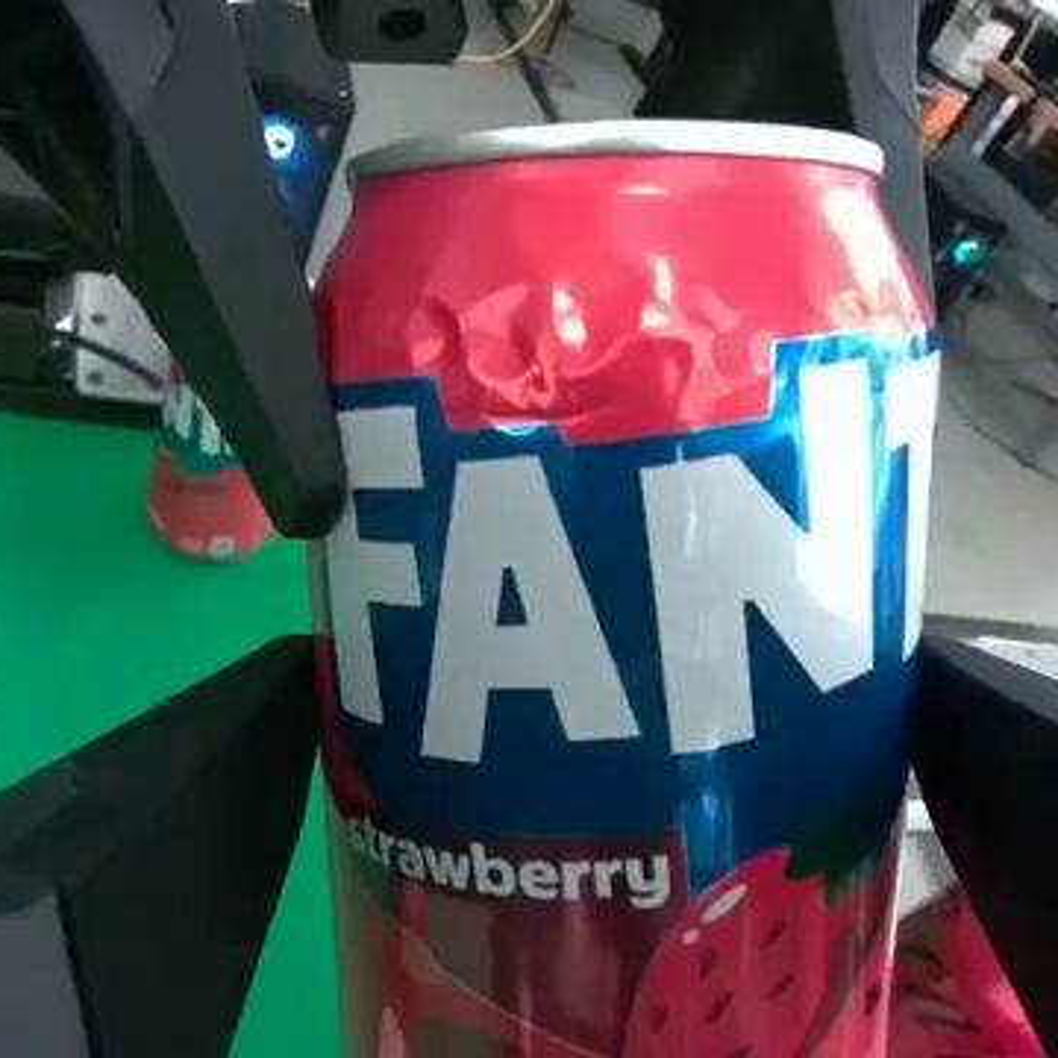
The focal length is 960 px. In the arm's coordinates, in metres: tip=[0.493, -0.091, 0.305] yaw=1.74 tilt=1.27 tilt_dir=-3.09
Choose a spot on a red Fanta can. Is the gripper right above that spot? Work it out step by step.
Red Fanta can: at (627, 312)
Where the gripper would land: (634, 685)
Error right in the picture ≈ -0.021 m
Error up in the picture ≈ -0.006 m, after correcting for the viewing angle (in raw pixels, the point is above the landing spot)
Picture right, in the arm's axes = (cos(yaw), sin(yaw)) = (cos(1.74), sin(1.74)) = (-0.168, 0.986)
Picture up, in the arm's axes = (-sin(yaw), cos(yaw)) = (-0.986, -0.168)
Move = error right × picture right + error up × picture up = -0.021 × (-0.168, 0.986) + (-0.006) × (-0.986, -0.168) = (0.009, -0.020) m
New position = tip + move = (0.493, -0.091) + (0.009, -0.020) = (0.502, -0.111) m
Distance to move = √(0.009² + (-0.020)²) = 0.022 m
Lined up (within 0.02 m)? 0.022 ≥ 0.02, so no
